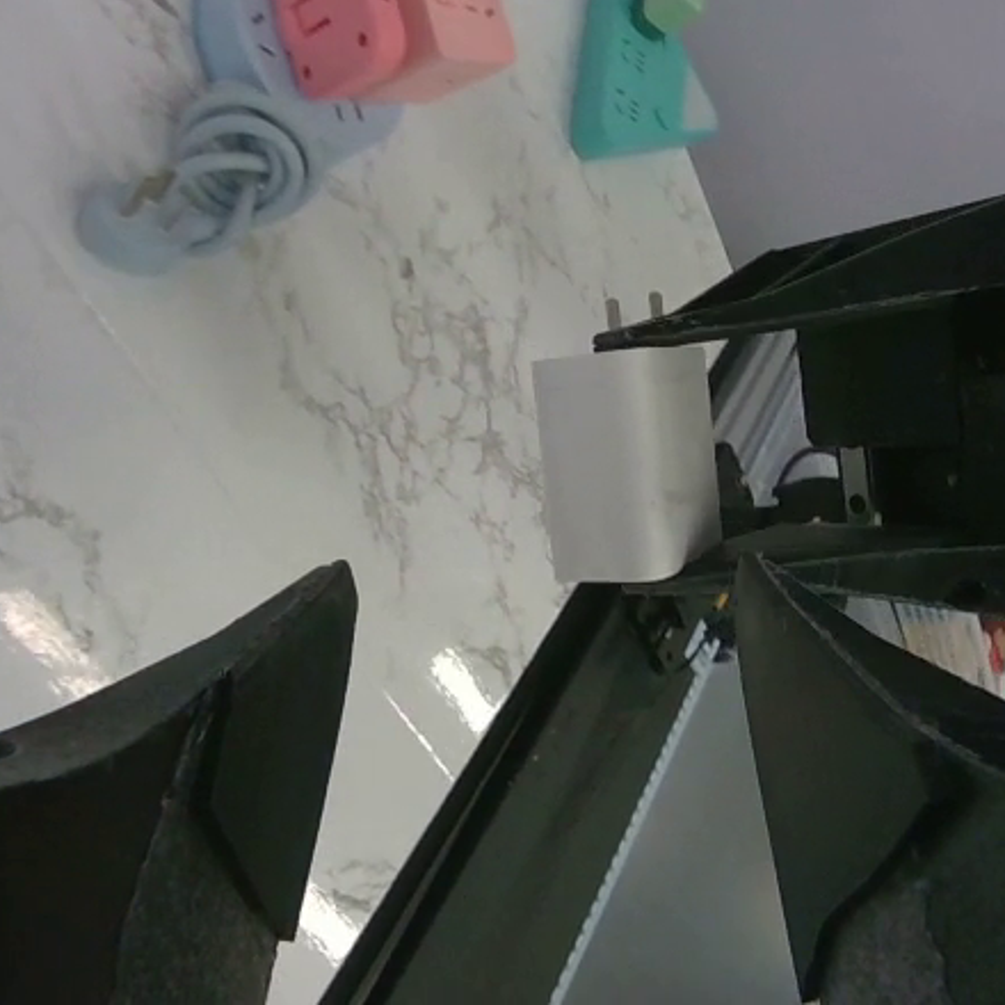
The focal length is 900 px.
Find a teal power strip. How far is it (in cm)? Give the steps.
Pixel: (640, 101)
Opposite edges: (587, 10), (654, 150)
Size in pixels = √((654 − 587)² + (150 − 10)²) = 155 px
Real size ≈ 11.2 cm
Depth = focal length × real size / size in pixels = 900 × 11.2 / 155 = 65.0 cm
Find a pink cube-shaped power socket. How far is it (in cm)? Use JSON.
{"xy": [341, 28], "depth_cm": 36.5}
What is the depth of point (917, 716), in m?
0.080
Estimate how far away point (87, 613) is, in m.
0.334
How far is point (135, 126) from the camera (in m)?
0.364
